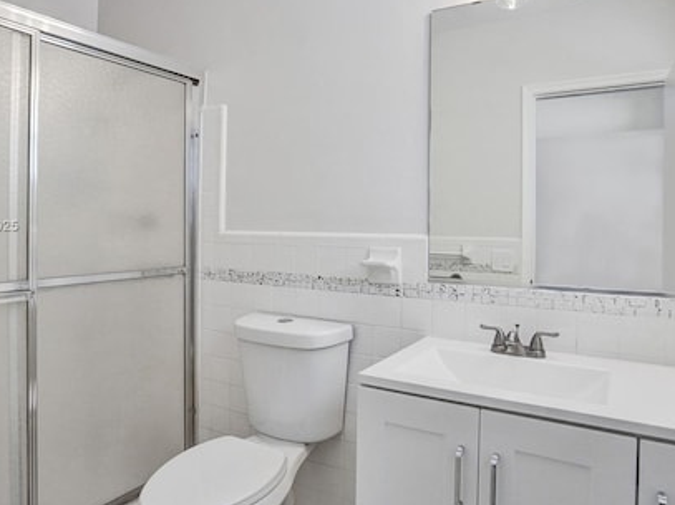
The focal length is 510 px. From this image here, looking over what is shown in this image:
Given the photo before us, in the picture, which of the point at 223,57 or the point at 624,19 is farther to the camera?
the point at 223,57

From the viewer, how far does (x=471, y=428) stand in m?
1.18

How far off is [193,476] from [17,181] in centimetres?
106

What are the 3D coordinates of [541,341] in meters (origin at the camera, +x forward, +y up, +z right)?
(1.48, -0.25, 0.58)

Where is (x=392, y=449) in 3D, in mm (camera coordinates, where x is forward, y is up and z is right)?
(1286, -482, 134)

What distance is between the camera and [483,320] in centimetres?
163

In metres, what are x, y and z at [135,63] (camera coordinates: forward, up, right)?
(1.97, 0.74, -0.79)

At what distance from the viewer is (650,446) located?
3.34 feet

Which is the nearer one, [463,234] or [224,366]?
[463,234]

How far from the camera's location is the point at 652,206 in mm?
1415

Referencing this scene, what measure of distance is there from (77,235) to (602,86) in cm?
177

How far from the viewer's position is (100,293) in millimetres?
1899

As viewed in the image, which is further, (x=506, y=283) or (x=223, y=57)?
(x=223, y=57)

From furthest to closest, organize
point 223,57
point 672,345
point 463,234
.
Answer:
point 223,57
point 463,234
point 672,345

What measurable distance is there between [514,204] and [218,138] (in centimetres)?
125

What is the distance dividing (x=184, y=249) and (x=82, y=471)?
90cm

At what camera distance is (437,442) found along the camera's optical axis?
1229 mm

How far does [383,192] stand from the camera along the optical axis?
180cm

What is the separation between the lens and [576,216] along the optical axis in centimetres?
152

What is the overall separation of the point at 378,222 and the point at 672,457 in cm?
107

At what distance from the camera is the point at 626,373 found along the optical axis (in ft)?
4.36

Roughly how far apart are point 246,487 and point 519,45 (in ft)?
5.01

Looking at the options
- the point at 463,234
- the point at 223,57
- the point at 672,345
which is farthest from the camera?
the point at 223,57
